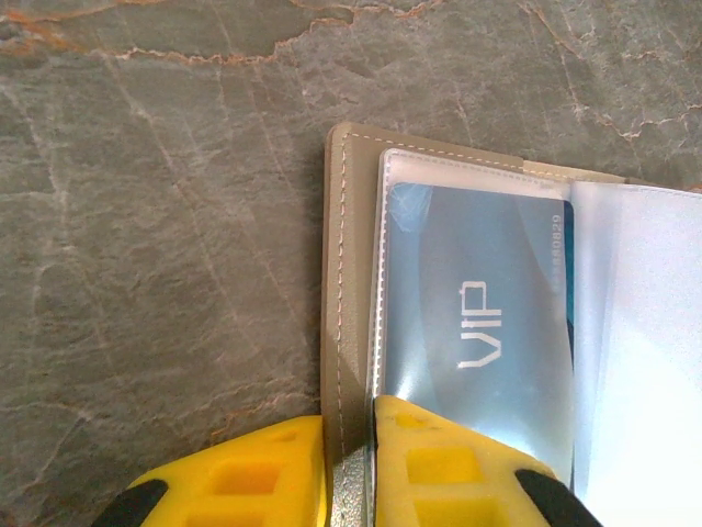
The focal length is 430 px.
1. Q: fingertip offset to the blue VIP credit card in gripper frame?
right 3.2 cm, up 0.8 cm, forward 2.0 cm
